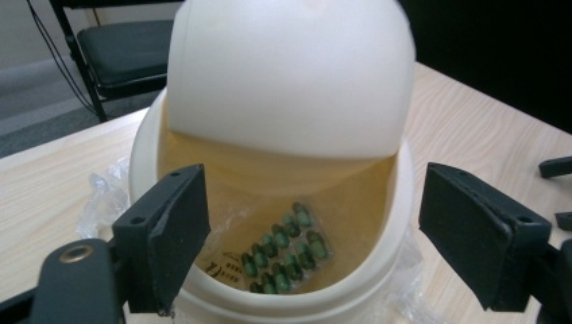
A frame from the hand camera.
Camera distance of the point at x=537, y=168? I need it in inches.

15.6in.

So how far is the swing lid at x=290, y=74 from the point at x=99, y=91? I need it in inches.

37.9in.

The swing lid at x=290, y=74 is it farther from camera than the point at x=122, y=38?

No.

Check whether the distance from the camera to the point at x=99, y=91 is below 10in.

No.

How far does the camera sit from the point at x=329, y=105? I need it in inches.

3.8in.

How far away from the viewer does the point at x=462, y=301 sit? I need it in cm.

25.5cm.

